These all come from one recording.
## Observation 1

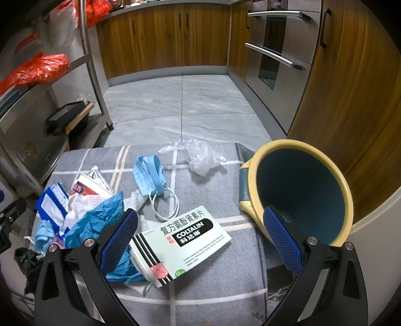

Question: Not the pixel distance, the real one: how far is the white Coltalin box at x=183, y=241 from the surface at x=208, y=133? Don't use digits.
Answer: sixty-one centimetres

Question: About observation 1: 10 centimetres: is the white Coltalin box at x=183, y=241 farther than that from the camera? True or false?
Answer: true

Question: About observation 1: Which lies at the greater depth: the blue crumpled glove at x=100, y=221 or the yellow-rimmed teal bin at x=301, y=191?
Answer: the yellow-rimmed teal bin

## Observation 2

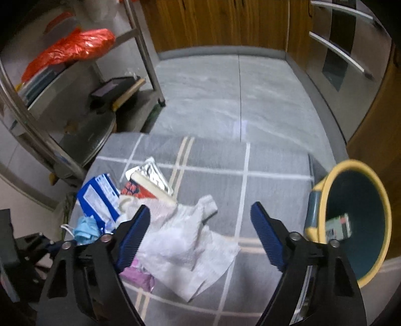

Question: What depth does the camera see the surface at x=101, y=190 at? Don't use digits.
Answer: twenty-five centimetres

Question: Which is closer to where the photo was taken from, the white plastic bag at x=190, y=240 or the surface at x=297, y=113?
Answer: the white plastic bag at x=190, y=240

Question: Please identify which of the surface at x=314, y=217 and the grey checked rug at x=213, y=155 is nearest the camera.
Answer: the surface at x=314, y=217

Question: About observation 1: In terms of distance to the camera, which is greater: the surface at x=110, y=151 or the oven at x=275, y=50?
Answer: the oven at x=275, y=50

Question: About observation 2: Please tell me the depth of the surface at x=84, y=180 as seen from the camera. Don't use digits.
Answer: thirty-two centimetres

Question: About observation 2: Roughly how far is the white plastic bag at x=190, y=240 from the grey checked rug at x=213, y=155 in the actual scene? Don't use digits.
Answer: sixteen centimetres

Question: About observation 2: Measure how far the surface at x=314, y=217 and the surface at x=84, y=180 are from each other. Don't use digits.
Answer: fifty-one centimetres

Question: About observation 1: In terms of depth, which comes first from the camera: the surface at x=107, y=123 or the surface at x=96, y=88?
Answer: the surface at x=96, y=88

